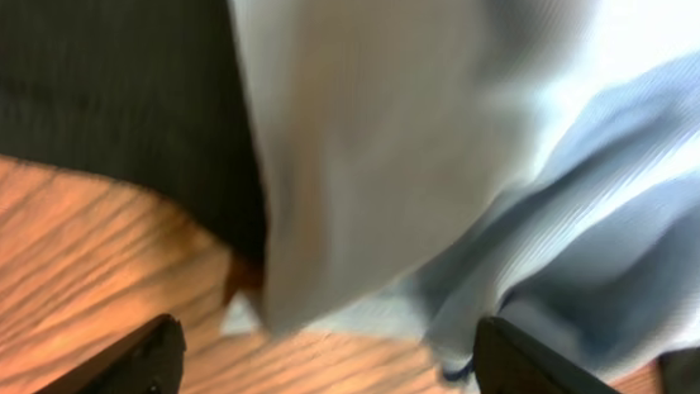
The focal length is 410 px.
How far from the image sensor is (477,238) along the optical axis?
107 mm

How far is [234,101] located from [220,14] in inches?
0.73

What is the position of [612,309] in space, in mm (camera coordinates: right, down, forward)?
(67, 29, 109)

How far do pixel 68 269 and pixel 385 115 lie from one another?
0.093 meters

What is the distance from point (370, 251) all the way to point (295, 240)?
1.9cm

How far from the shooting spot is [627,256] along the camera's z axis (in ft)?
0.349

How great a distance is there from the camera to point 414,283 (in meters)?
0.113

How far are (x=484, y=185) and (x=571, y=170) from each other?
0.022m

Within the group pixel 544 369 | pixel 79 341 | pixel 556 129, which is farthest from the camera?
pixel 79 341

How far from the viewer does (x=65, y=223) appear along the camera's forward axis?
10.2 centimetres

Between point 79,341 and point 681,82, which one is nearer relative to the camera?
point 681,82

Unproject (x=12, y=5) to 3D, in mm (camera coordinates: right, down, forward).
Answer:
(-71, -40, 81)

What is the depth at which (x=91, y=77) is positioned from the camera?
87 mm

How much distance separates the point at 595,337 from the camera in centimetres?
11.2

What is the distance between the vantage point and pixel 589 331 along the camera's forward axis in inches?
4.42

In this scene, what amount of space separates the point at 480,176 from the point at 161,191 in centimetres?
7.7

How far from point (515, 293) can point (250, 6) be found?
96mm

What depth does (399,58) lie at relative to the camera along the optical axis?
8.9 cm

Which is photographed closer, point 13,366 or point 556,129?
point 556,129

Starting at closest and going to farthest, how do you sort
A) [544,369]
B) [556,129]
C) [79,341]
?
[544,369] → [556,129] → [79,341]

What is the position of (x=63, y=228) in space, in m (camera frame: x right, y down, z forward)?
(-0.074, 0.008, 0.102)

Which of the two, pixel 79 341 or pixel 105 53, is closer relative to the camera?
pixel 105 53

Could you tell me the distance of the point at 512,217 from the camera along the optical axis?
10.4 centimetres
